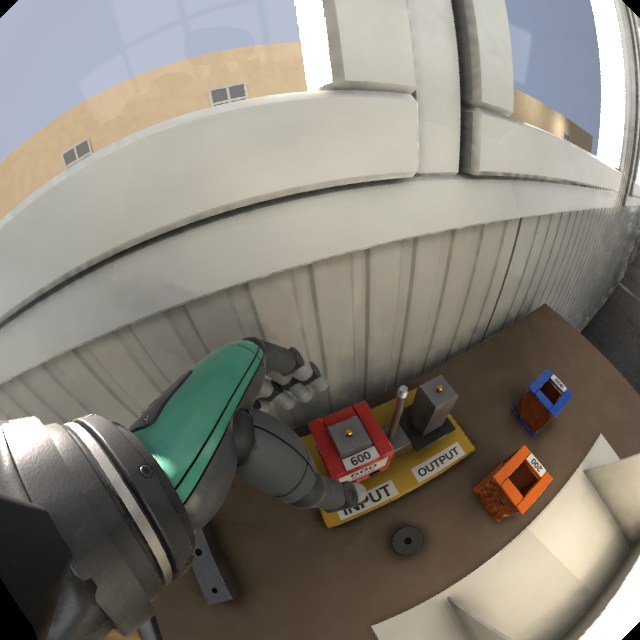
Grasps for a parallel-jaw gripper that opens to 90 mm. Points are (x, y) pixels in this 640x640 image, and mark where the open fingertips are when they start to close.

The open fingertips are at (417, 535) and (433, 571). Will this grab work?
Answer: No

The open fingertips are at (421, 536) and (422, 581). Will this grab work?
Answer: No

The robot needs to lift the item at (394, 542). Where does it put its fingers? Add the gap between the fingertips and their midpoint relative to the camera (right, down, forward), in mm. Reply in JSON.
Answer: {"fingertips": [[404, 518], [406, 564]], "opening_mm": 56, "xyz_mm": [92, 238, 204]}

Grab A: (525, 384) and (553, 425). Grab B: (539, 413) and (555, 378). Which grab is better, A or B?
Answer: A

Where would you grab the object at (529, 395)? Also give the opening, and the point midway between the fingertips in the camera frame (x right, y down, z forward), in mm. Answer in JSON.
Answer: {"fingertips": [[523, 385], [560, 420]], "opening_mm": 82, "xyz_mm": [310, 116, 266]}

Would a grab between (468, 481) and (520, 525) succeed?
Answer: Yes

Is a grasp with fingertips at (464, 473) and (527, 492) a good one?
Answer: No

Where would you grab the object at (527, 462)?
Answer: [[509, 451], [509, 523]]

